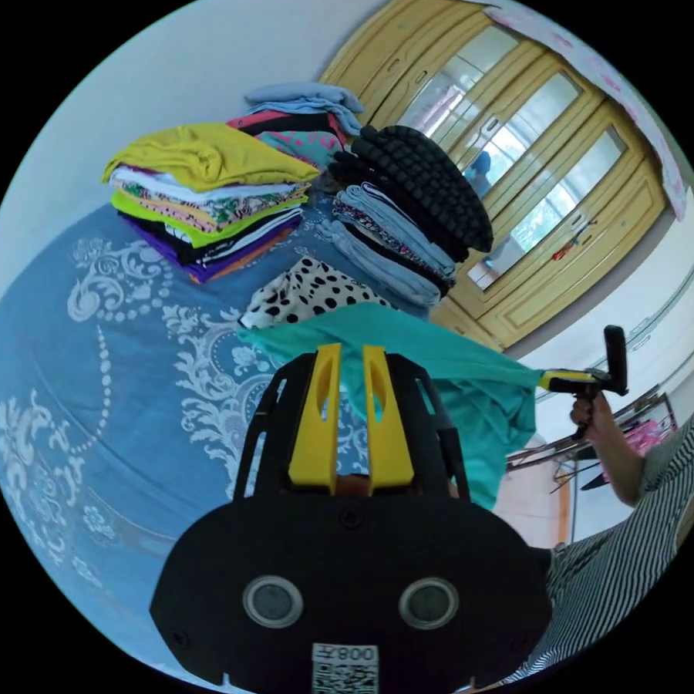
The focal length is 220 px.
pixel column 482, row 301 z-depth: 2033 millimetres
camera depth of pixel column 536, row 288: 1672 millimetres
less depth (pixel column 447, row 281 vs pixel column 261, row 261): pixel column 261, row 261
